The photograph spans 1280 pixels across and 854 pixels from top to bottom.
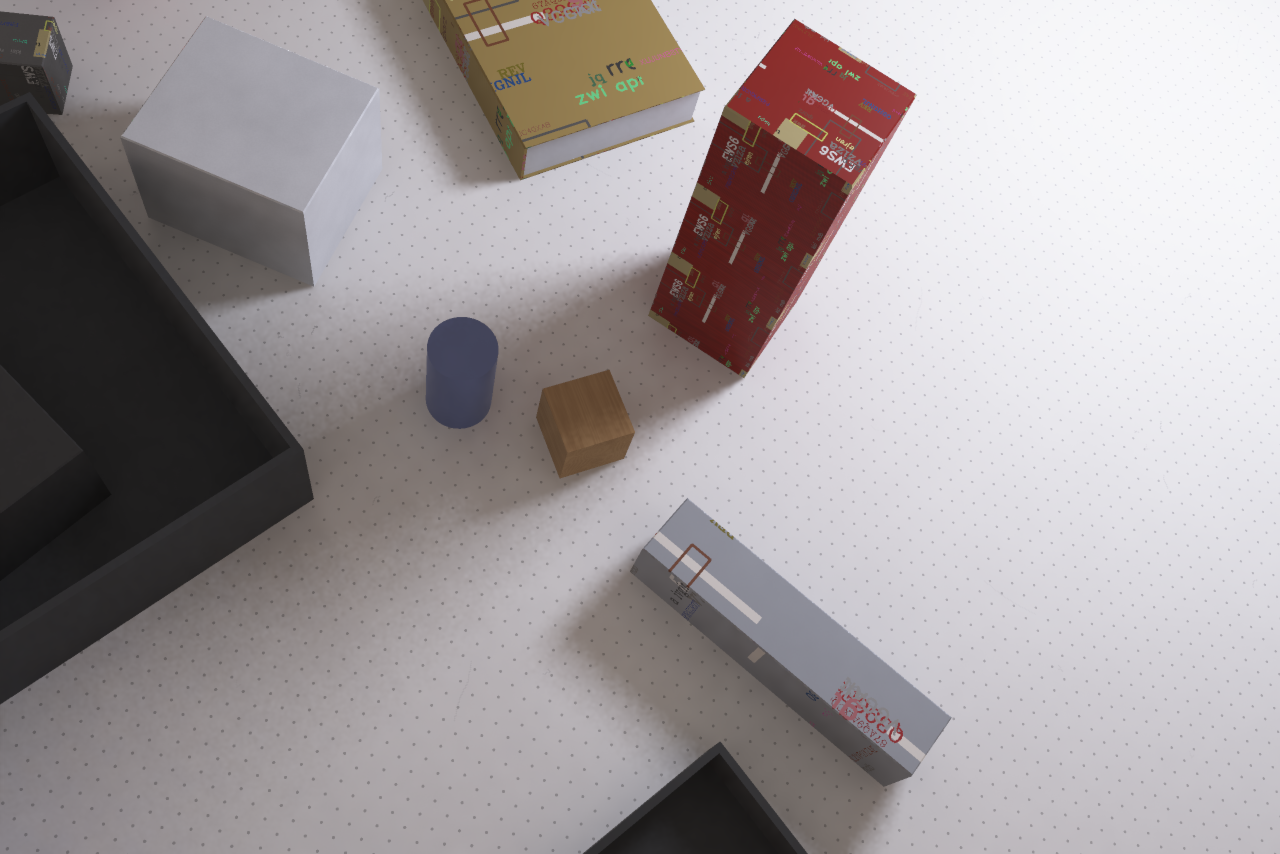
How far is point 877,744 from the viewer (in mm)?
657

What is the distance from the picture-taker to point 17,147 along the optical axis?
0.71 meters

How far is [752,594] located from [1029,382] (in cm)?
26.2

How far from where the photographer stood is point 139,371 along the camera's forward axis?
71.2 cm

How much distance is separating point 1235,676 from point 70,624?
0.65 meters

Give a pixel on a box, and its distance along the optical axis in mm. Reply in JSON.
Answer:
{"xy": [790, 645], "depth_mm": 670}

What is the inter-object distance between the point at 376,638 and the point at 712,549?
0.19 m

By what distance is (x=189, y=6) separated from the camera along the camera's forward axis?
817mm

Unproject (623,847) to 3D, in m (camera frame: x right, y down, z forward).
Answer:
(-0.009, 0.219, 0.655)

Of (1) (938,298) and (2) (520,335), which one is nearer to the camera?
(2) (520,335)

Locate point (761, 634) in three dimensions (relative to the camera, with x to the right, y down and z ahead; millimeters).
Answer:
(65, 110, 669)

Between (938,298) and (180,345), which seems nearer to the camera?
(180,345)

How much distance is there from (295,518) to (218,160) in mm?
200

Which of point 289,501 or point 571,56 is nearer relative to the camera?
point 289,501

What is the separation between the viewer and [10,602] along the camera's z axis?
652 mm

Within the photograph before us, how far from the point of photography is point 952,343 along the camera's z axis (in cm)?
81.3

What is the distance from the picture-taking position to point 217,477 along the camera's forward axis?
69.6 cm

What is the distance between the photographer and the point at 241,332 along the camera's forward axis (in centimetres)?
73.5
